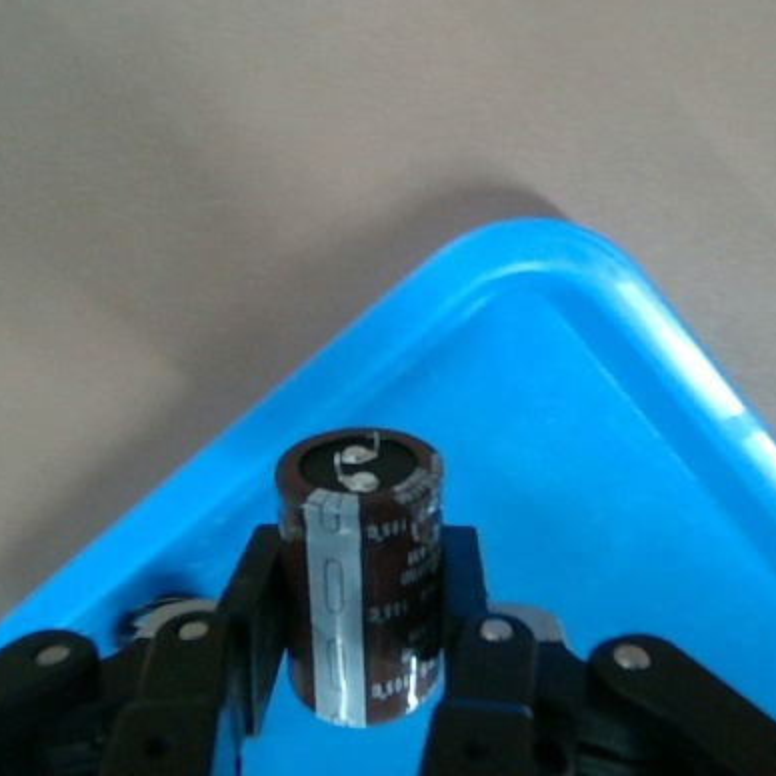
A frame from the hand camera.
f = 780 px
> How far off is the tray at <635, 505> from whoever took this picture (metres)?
Somewhere near 0.243 m.
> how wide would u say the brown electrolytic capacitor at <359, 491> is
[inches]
Maybe 1.0 in.
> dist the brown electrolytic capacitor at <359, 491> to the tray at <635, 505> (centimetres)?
I get 14.3 cm.
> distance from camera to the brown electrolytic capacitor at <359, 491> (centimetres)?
12.9 cm or so.
